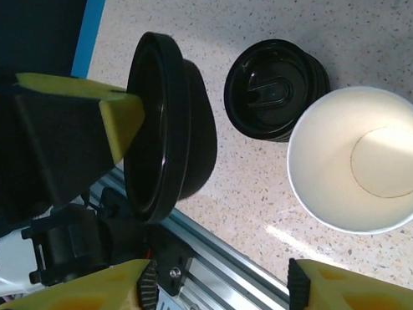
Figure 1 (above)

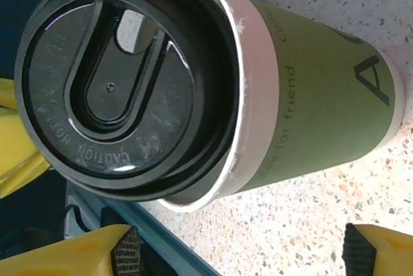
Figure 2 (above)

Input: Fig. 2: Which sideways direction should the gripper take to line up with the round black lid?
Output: left
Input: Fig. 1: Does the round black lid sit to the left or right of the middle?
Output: right
